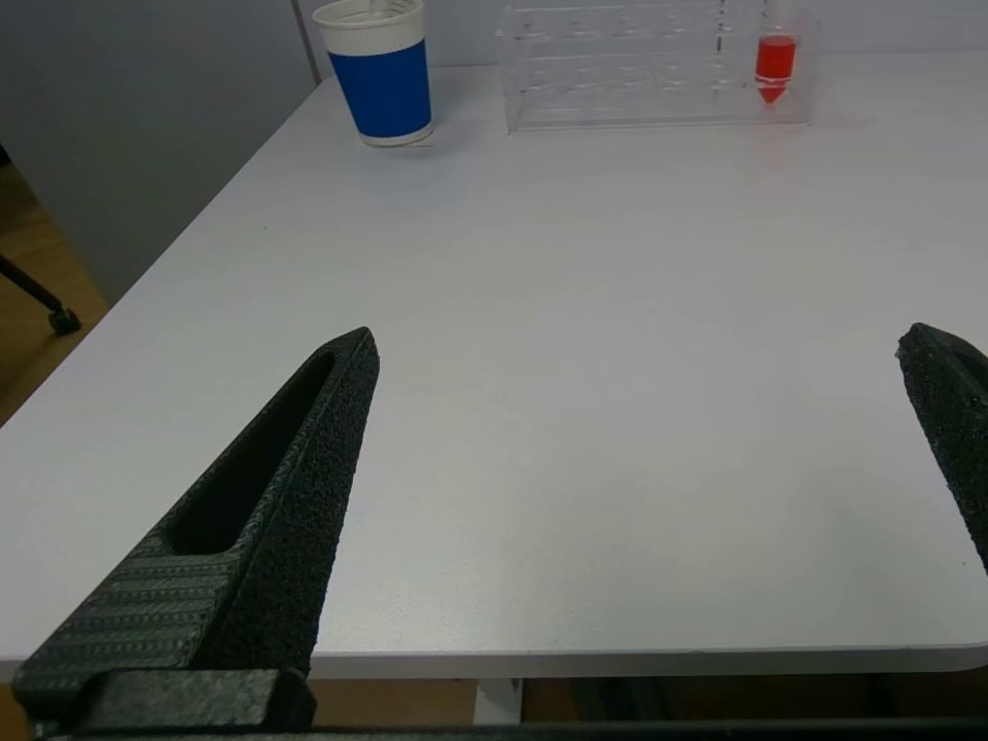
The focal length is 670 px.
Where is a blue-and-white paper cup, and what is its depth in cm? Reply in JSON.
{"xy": [375, 39], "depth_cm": 46.2}
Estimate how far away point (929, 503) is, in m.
0.25
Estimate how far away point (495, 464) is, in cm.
27.1
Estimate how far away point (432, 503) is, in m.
0.26
